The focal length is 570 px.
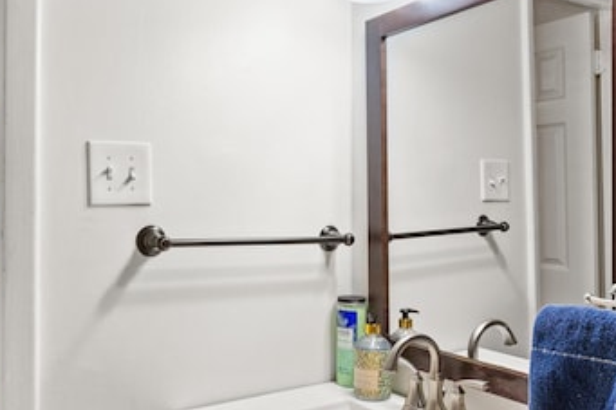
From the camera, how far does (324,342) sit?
142 centimetres

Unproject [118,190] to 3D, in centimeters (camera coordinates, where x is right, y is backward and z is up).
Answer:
(-38, -112, 3)

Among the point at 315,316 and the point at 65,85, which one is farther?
the point at 315,316

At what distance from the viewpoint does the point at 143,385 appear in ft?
3.80

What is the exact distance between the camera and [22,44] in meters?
1.02

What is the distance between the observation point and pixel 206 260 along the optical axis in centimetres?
124

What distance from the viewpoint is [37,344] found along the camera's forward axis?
3.41 feet

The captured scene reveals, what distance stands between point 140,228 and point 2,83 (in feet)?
1.23

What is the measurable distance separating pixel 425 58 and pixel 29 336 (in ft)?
3.31

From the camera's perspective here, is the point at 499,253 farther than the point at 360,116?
No

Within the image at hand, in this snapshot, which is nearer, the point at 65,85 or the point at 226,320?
the point at 65,85

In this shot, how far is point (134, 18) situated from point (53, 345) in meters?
0.67

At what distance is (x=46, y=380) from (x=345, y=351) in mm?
662

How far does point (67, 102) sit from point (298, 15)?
0.60 meters

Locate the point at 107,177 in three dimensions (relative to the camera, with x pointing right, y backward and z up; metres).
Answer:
(-0.40, -1.11, 0.05)

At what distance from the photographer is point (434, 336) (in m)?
1.29

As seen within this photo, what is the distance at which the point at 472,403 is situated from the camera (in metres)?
1.18

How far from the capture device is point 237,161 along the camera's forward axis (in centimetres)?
129

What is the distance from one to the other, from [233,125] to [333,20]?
40cm

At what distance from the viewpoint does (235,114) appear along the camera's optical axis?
4.21ft

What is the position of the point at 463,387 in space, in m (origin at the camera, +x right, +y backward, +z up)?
(0.30, -1.15, -0.35)
